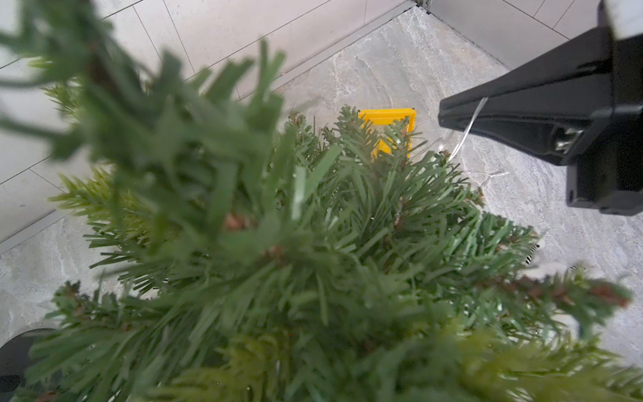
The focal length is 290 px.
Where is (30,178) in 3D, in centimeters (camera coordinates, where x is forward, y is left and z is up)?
(38.3, 42.3, 3.1)

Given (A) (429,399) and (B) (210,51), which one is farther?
(B) (210,51)

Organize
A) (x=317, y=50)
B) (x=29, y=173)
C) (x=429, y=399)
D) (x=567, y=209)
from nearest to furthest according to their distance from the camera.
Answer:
(x=429, y=399) < (x=29, y=173) < (x=567, y=209) < (x=317, y=50)

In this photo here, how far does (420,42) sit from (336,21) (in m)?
0.163

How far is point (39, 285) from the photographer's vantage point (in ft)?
1.223

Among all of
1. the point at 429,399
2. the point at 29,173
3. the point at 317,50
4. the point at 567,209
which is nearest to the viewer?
the point at 429,399

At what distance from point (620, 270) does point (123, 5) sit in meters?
0.706

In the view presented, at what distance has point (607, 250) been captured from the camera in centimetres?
43.1

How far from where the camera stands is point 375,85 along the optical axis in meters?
0.521

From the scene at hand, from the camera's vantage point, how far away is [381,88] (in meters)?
0.518

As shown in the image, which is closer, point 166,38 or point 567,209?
point 166,38

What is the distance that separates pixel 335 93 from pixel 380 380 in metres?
0.493

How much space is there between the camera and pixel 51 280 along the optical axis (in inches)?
14.81

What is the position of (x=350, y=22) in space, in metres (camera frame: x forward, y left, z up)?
(0.569, -0.054, 0.327)

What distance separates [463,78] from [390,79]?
0.416ft

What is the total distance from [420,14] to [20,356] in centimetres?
81.8

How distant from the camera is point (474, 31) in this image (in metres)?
0.615

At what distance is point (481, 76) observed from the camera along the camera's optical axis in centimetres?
53.4

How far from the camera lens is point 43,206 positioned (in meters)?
0.417

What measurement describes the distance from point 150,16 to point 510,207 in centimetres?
55.4

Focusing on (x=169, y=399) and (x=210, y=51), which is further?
(x=210, y=51)

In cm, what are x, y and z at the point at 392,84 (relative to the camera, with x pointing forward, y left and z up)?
(52.3, -12.2, 19.3)

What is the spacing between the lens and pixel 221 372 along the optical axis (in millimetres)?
72
